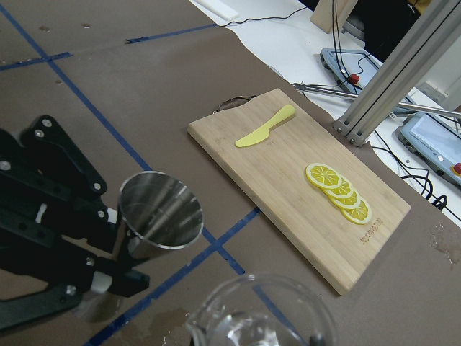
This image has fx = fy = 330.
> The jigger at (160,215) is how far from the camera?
Depth: 20.9 centimeters.
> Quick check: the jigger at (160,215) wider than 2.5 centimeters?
Yes
